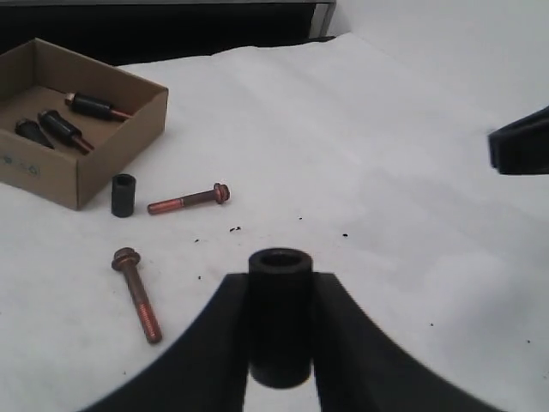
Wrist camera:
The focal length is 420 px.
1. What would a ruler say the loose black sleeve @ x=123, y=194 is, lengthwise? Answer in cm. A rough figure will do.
That's around 4 cm.
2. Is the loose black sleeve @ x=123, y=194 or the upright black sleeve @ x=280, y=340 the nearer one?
Closer: the upright black sleeve
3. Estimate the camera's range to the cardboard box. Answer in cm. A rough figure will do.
Close to 35 cm.
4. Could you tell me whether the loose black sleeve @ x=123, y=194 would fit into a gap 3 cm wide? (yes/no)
Yes
